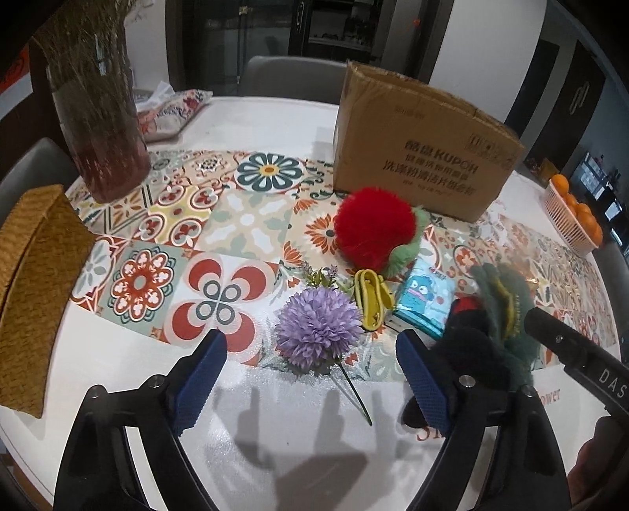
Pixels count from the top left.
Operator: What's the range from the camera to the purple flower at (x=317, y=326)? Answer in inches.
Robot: 5.7
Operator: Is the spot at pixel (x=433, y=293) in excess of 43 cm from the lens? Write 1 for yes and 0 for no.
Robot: 0
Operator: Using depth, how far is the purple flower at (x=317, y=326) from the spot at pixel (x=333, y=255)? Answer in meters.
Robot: 0.111
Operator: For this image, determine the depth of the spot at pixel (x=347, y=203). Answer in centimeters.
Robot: 20.4
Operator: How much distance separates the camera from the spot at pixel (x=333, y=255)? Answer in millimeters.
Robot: 243
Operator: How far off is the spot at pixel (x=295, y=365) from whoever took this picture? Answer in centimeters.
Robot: 18.0
